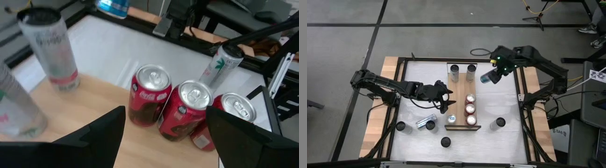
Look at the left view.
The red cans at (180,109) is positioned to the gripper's right.
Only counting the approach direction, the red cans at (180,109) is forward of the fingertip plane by 94 millimeters.
